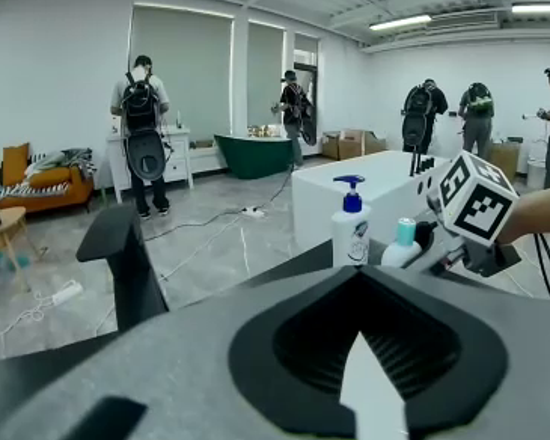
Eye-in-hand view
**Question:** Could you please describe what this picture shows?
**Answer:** A wide-angle view from a gripper shows bottles by a white counter in a bright room, with several people wearing backpacks standing in the background.

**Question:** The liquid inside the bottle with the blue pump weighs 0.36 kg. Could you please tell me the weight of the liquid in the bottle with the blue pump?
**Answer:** 0.36 kg

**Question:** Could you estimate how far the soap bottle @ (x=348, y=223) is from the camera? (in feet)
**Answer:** 1.1

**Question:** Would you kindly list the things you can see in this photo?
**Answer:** Pump bottle, smaller capped bottle, patterned marker cube, white counter, green tub, orange sofa, cardboard boxes, cables and people with backpacks.

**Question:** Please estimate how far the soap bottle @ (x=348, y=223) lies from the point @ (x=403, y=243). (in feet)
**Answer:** 0.3

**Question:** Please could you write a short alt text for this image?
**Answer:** Gripper's view of bottles and a marker cube in a room where people wearing backpacks are working.

